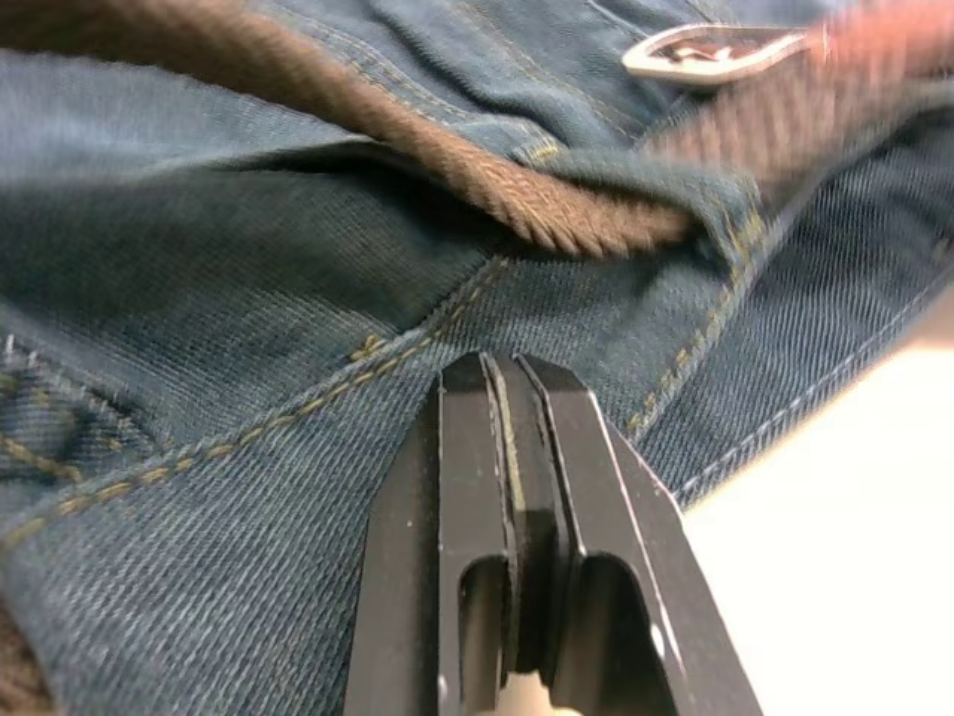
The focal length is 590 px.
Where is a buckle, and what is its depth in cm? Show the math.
Location: (702, 52)
Opposite edges: (623, 55), (790, 55)
Size in the image = 790 − 623 = 167 px
Physical size ≈ 4.2 cm
Distance from the camera = focal length × physical size / size in the image = 590 × 4.2 / 167 = 14.8 cm
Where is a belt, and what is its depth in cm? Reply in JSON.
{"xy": [568, 224], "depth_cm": 10.9}
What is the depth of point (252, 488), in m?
0.084
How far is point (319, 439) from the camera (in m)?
0.089
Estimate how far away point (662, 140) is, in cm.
12.8
